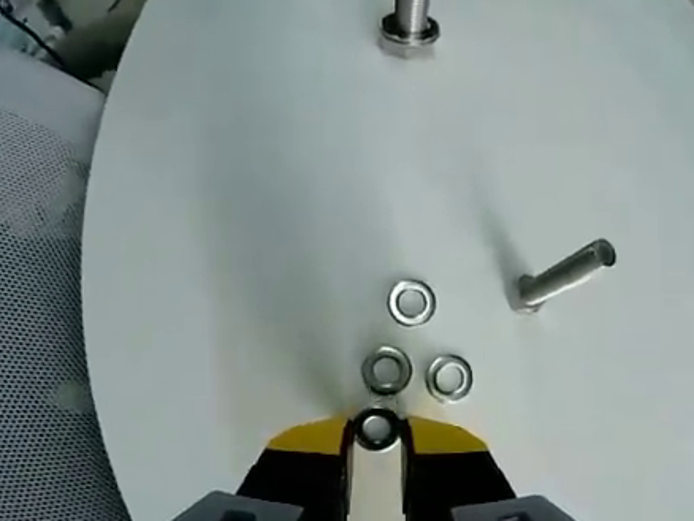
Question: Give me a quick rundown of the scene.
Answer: A gripper with black and yellow fingers is working over a white table with a curved edge. Several small metal rings sit near its fingertips, and there are two bolt-like metal parts farther out. A grey mesh surface is visible off the left side of the table.

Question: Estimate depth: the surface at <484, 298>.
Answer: 13.3 centimetres

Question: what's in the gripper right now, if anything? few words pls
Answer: A metal ring

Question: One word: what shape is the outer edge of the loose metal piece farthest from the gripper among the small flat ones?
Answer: Round

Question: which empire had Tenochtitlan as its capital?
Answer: Tenochtitlan was the capital of the Aztec Empire.

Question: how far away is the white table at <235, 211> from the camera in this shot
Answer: 15.6 centimetres

